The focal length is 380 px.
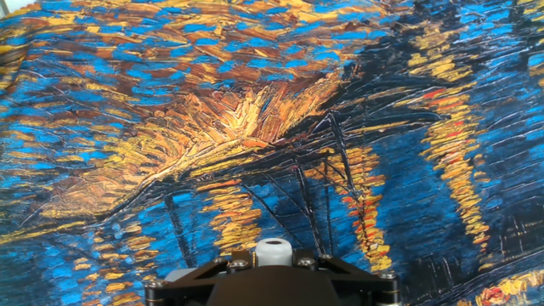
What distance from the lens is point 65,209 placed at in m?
0.420

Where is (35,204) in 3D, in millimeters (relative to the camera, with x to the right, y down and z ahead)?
(-261, 50, 418)

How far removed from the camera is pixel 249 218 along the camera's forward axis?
42.1 cm

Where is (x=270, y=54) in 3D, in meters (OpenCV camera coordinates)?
(-0.005, -0.110, 0.408)

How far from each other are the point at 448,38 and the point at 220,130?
26.1 cm

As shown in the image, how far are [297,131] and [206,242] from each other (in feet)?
0.520

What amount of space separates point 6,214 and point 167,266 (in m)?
0.184

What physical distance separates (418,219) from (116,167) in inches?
13.18

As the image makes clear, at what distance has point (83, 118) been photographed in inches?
16.13

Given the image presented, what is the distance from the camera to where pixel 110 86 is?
40.7 centimetres

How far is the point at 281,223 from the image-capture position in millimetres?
424

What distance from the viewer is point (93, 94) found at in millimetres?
408

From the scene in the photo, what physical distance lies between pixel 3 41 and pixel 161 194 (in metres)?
0.229

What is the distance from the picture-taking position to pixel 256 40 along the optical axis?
0.406 m

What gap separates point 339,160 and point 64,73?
307 millimetres

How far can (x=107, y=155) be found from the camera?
413 millimetres

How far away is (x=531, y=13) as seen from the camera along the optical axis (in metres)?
0.403

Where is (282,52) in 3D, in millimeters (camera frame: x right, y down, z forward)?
(8, -113, 408)
